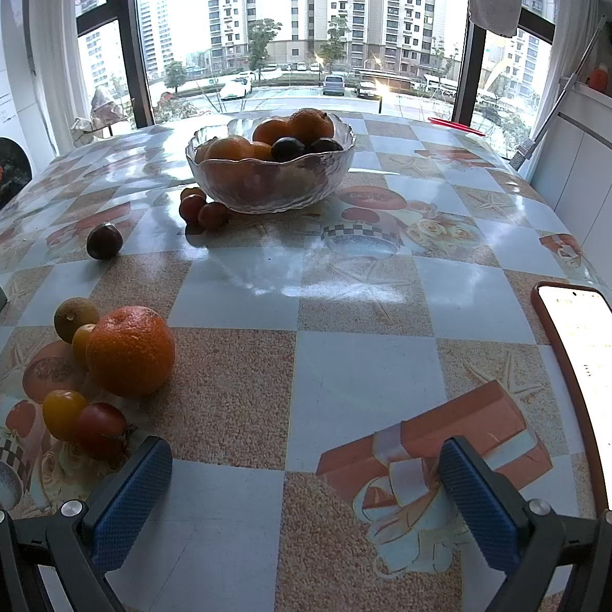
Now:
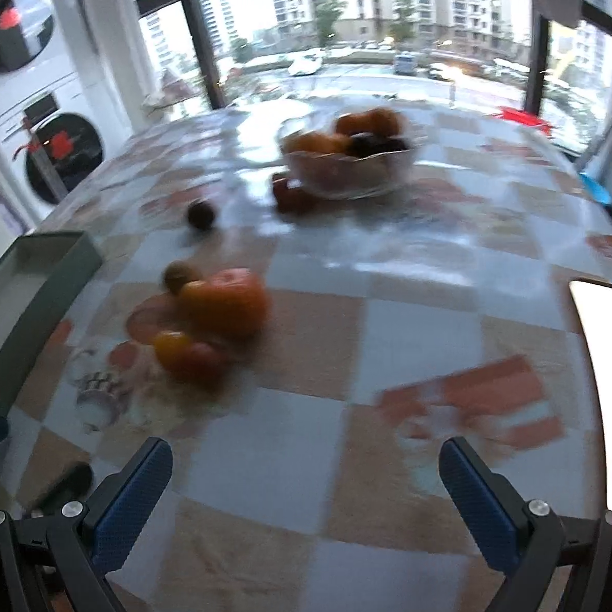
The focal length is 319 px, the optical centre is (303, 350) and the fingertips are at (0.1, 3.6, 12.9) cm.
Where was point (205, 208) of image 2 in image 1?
[106, 234]
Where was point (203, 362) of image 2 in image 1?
[96, 429]
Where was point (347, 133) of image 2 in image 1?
[270, 140]
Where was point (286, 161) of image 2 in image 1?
[198, 171]
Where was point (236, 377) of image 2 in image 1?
[140, 446]
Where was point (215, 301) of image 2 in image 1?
[106, 349]
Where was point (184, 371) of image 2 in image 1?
[77, 442]
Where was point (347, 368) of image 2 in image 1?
[280, 426]
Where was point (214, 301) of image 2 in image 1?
[105, 350]
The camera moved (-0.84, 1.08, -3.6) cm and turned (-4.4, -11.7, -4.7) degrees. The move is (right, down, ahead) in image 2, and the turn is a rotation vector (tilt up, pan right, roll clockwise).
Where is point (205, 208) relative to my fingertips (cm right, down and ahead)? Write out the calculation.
Same point in image 1: (106, 234)
Lens distortion: too large to triangulate
Depth: about 22.3 cm
Right of the camera: about -7.7 cm
Down from the camera: about -11.0 cm
From the fingertips = (right, down, depth) - fingertips = (-7.7, -11.0, 22.3) - (0.1, 3.6, 12.9) = (-7.8, -14.6, 9.4) cm
Would closing now pinch that exact spot? no
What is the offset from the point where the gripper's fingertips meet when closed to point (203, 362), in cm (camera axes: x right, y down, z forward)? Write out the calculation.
Same point in image 1: (96, 429)
Lens distortion: too large to triangulate
Depth: about 14.9 cm
Right of the camera: about -4.9 cm
Down from the camera: about 0.6 cm
From the fingertips = (right, down, depth) - fingertips = (-4.9, 0.6, 14.9) - (0.1, 3.6, 12.9) = (-5.0, -3.0, 2.0) cm
Would closing now pinch that exact spot? no
